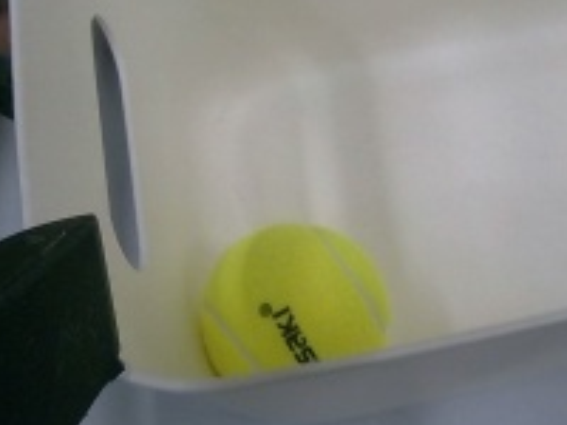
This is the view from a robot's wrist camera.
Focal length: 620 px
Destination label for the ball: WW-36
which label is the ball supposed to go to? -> WW-36
The yellow tennis ball at [296, 298] is less than 400mm from camera, true? Answer in JSON. -> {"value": true}
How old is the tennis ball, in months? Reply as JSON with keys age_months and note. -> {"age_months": null, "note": "can't tell age from the photo"}
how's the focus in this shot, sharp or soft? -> Soft, slightly blurry
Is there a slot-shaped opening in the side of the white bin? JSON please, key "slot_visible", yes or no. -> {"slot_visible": "yes"}
